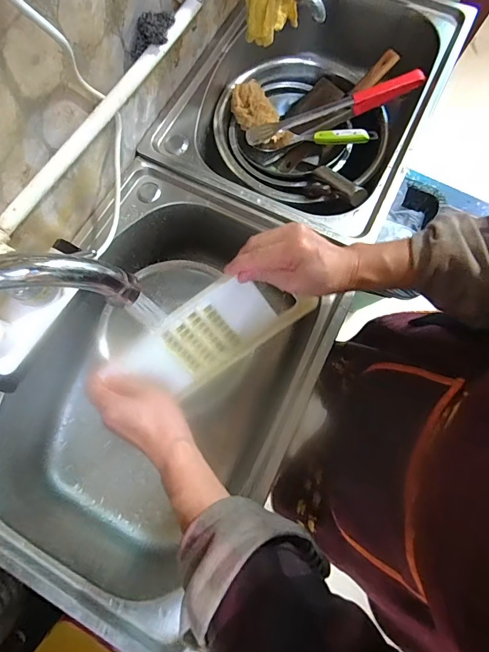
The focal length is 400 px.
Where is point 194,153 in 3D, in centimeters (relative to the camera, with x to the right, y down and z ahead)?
(-8.6, -29.8, 64.1)

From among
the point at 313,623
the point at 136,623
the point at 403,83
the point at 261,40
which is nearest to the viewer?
the point at 313,623

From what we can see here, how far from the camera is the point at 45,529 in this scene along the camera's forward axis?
55.3 centimetres

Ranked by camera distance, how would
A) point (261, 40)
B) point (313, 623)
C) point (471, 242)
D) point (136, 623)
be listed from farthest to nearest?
point (261, 40) > point (136, 623) > point (471, 242) > point (313, 623)

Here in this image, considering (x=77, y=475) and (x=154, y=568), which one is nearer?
(x=154, y=568)

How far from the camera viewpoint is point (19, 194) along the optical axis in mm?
417

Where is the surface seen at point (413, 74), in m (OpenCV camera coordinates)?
(0.304, -0.458, 0.672)

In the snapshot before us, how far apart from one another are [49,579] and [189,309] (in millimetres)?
343

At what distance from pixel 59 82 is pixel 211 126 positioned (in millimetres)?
364

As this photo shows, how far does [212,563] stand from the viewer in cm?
33.3

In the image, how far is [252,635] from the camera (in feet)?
0.972

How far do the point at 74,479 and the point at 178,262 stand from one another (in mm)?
393

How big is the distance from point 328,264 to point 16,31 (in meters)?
0.366

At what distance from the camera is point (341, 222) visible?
1.990 feet

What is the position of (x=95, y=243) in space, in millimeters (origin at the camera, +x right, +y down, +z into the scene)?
(-232, -133, 597)

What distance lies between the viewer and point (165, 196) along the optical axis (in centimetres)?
62.5

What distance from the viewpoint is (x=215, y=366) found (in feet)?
1.675

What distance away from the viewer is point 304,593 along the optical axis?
0.323 meters

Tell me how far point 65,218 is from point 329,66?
63.1 cm

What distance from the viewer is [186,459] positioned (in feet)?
1.349

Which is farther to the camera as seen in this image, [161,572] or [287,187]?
[287,187]

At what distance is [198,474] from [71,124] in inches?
16.36

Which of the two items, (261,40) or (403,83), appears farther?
(403,83)
